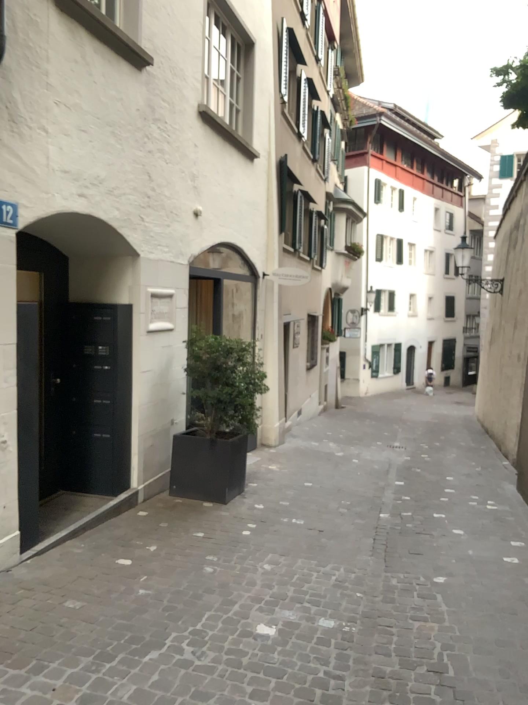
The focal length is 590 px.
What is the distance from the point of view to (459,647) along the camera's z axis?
10.1 feet

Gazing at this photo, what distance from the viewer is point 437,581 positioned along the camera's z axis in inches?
154

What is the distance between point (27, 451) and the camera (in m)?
3.94

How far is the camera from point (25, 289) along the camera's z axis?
3.86 metres

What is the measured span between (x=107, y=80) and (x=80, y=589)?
12.2ft

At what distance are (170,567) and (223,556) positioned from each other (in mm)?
426

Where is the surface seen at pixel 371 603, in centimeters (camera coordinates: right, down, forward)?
(64, 153, 357)

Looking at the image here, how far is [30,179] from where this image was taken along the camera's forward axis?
378 cm

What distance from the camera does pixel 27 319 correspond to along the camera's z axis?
3.89 metres

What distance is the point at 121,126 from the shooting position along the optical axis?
15.9ft

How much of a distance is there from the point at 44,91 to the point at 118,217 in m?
1.21

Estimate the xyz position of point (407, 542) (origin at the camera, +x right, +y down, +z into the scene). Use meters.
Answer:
(1.12, 1.52, 4.65)

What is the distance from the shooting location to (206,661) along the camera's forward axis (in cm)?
282

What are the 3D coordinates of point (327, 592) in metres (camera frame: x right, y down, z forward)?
(0.39, 1.52, 3.71)

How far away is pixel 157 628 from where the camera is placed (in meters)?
3.08

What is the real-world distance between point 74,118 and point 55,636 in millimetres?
3355
